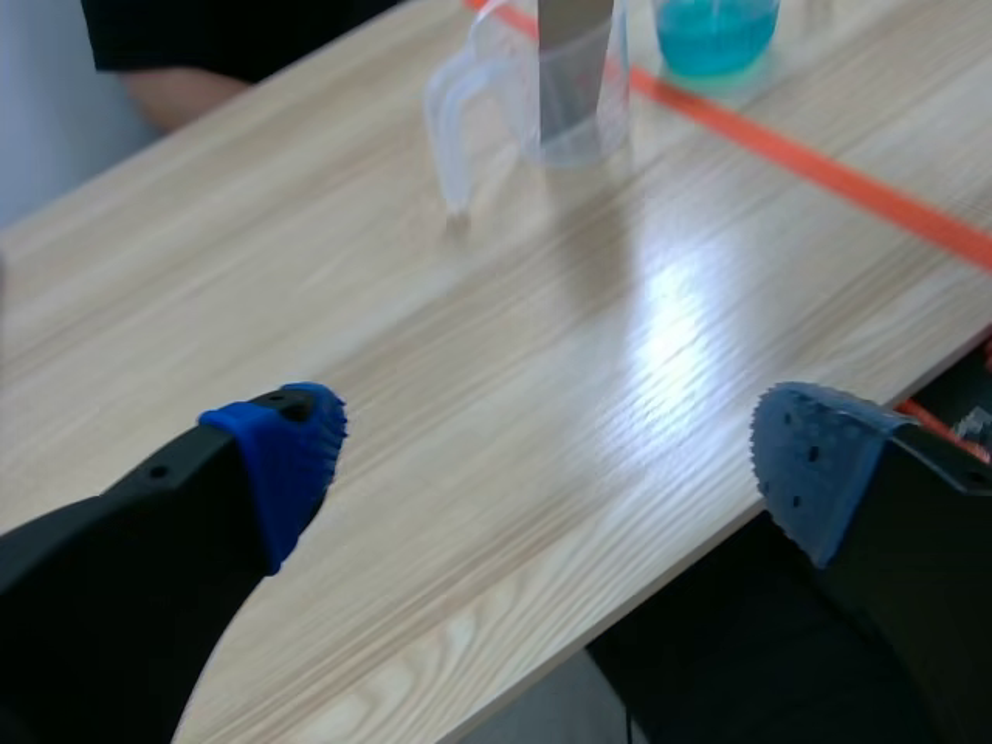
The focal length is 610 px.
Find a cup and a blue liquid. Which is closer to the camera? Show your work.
Cup: pixel (560, 89), depth ≈ 34.1 cm
Blue liquid: pixel (710, 37), depth ≈ 39.1 cm
Depths: 34.1 < 39.1
Closer to the camera: cup
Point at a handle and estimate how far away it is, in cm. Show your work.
Location: (462, 76)
Endpoints: (439, 178), (469, 49)
Apparent span = sqrt((469 - 439)^2 + (178 - 49)^2) = 132 px
Actual span ≈ 7.6 cm
Depth = focal length * actual span / apparent span = 610 * 7.6 / 132 = 35.1 cm
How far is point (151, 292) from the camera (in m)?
0.443
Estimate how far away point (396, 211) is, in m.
0.421
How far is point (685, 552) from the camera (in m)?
0.242
